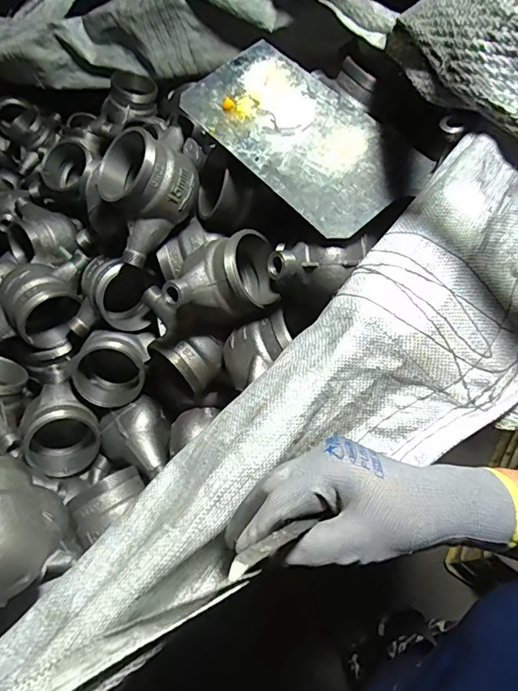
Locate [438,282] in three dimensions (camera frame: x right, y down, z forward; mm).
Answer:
(140, -48, 367)

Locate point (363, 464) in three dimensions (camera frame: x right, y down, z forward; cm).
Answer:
(6.2, 7.1, 28.2)

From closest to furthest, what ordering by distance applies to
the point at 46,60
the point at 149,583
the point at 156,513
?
the point at 149,583 < the point at 156,513 < the point at 46,60

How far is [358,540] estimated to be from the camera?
0.892 feet

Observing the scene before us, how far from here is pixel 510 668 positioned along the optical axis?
0.228 metres

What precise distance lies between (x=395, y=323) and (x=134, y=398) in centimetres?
34.0

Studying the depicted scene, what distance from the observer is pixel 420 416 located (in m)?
0.364

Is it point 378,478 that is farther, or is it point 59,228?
point 59,228

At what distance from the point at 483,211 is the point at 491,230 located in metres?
0.017

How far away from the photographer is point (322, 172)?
0.435 meters

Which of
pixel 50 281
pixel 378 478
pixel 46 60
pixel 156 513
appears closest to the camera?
pixel 378 478

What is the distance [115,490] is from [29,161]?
0.792 m

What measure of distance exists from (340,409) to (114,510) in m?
0.269

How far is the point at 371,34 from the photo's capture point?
1.626 feet

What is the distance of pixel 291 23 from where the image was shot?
0.630 m

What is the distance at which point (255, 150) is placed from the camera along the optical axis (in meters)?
0.453

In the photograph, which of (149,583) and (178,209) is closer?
(149,583)

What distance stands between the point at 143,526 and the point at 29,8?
1038 millimetres

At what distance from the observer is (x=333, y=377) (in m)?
0.337

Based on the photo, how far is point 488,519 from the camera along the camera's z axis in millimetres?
289

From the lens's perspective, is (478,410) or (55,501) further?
(55,501)

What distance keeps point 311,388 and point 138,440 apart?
0.938 ft

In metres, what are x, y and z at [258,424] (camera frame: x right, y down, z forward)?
(0.000, 0.055, 0.332)
